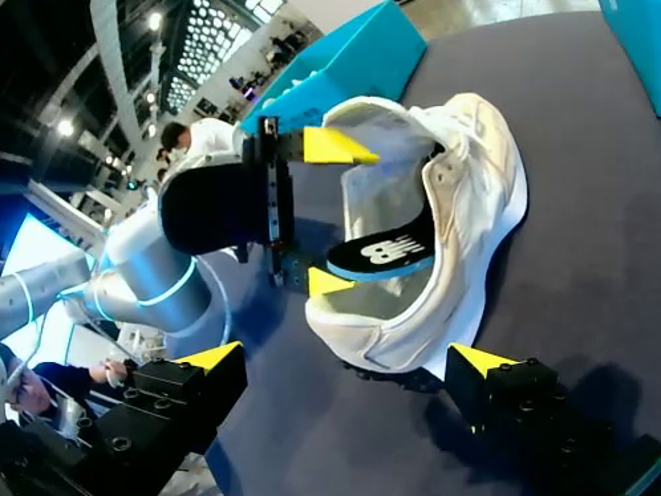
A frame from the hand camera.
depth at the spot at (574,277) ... 0.149 m.
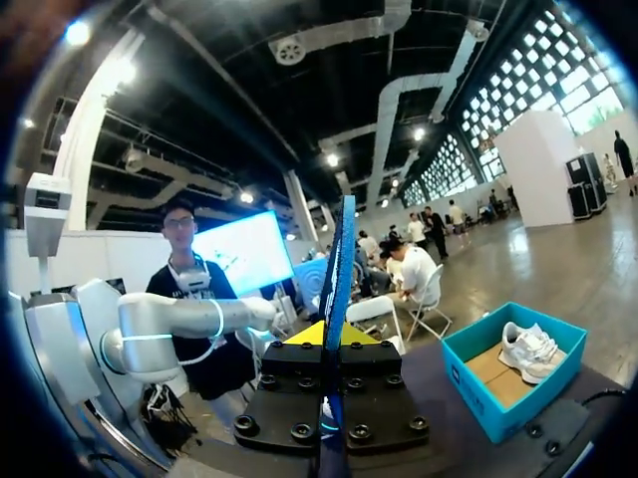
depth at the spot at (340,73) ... 3.652 m.
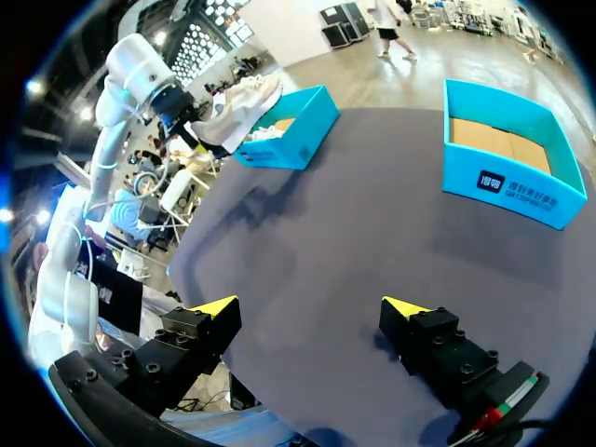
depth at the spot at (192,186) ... 3.113 m.
